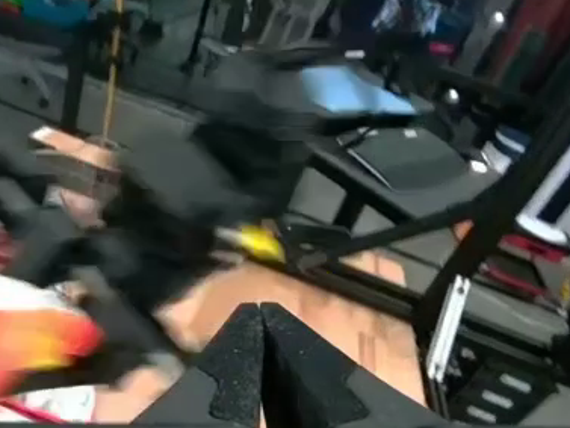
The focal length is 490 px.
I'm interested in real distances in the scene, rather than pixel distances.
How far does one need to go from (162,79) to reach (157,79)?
3.6 cm

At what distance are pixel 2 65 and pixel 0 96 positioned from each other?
0.296 meters

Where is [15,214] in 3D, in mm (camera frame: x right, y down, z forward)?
(-146, 0, 248)

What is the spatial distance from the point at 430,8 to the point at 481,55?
278.1 cm

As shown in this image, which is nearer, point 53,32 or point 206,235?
point 206,235

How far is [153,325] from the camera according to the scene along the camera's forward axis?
0.242m

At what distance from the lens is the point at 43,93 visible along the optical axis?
9.515 ft

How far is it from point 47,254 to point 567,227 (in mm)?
3581

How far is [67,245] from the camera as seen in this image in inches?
9.33

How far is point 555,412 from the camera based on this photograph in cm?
225.0

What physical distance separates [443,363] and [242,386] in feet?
2.418

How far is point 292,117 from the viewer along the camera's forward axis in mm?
275

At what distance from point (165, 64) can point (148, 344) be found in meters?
3.898

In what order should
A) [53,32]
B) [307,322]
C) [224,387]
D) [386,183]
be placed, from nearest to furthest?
[224,387] → [307,322] → [386,183] → [53,32]

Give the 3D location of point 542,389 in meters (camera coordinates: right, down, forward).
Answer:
(0.407, 0.283, 0.839)

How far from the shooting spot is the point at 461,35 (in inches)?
57.45

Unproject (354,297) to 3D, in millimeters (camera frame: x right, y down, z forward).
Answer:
(110, 137, 821)

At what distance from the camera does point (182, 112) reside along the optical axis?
348.3 cm

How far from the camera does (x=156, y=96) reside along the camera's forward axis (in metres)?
3.472

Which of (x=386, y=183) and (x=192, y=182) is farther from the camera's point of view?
(x=386, y=183)

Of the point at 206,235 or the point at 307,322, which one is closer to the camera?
the point at 206,235

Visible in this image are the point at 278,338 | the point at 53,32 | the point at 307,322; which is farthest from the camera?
the point at 53,32

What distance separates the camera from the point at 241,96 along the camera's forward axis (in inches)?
10.79
